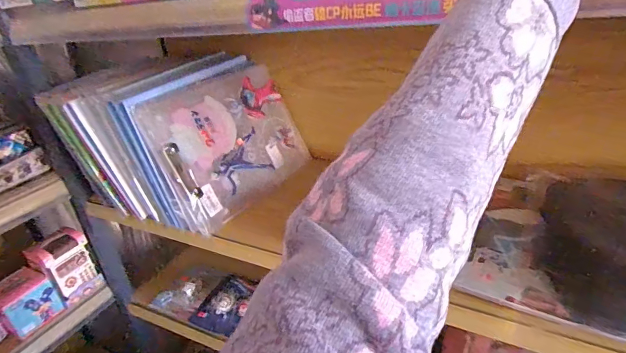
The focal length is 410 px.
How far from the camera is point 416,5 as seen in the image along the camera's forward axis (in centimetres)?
35.4

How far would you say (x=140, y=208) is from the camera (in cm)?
70.4

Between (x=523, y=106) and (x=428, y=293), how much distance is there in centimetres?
11.9

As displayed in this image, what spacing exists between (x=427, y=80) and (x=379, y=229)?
0.264 feet

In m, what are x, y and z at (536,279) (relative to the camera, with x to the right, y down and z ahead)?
(0.262, 0.120, 0.480)

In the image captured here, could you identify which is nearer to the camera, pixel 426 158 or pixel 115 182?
pixel 426 158

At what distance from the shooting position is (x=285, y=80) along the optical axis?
84.5 centimetres

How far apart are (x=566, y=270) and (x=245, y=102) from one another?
56.6 cm

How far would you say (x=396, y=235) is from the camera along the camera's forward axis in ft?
0.61

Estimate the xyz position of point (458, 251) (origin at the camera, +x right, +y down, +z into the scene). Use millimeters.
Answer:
(72, 37, 202)

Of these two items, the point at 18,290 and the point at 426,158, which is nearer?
the point at 426,158

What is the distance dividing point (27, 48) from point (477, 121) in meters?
0.74

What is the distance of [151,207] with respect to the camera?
2.273ft

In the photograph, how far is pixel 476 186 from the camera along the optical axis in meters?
0.20

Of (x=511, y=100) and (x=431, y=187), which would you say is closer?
(x=431, y=187)

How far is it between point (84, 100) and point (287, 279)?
0.59 meters

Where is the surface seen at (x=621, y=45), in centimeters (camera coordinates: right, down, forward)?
(42.6, -18.1, 56.5)

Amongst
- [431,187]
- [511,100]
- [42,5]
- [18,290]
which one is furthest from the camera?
[18,290]

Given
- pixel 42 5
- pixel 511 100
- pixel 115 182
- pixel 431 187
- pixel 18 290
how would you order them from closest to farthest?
pixel 431 187 → pixel 511 100 → pixel 42 5 → pixel 115 182 → pixel 18 290

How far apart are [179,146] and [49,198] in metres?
0.34

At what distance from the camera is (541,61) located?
0.23m

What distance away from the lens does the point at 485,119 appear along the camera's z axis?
0.669 feet

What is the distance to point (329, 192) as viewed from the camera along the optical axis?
213mm
